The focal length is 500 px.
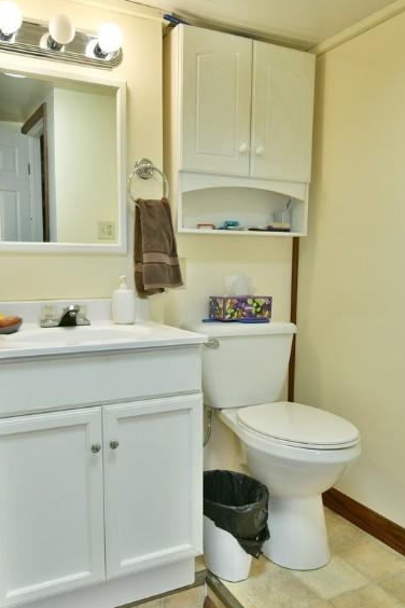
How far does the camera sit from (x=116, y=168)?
1.93m

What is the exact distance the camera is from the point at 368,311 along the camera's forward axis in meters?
2.04

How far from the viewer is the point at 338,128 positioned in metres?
2.18

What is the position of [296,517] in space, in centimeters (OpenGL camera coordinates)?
(33, -76, -175)

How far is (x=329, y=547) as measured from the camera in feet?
6.21

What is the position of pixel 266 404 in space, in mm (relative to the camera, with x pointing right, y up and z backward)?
(257, -406, -2009)

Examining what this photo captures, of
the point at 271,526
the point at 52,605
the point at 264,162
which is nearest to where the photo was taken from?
the point at 52,605

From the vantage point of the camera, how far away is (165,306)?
2.10m

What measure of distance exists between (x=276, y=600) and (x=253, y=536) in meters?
0.20

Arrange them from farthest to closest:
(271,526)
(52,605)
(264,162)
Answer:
(264,162) > (271,526) > (52,605)

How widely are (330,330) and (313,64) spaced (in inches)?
44.8

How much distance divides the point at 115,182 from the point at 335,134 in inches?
38.2

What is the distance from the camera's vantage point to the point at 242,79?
2.05m

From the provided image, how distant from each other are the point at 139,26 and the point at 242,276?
3.40 feet

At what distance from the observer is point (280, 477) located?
5.53 ft

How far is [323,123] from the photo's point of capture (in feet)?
7.40

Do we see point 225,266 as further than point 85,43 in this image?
Yes

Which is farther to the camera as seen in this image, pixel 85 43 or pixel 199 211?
pixel 199 211

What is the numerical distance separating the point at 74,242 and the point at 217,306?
2.07ft

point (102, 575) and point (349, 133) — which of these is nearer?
point (102, 575)

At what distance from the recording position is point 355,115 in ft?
6.86

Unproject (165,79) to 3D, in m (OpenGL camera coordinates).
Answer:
(-0.15, 0.89, -2.04)

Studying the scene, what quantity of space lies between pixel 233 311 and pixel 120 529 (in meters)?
0.96
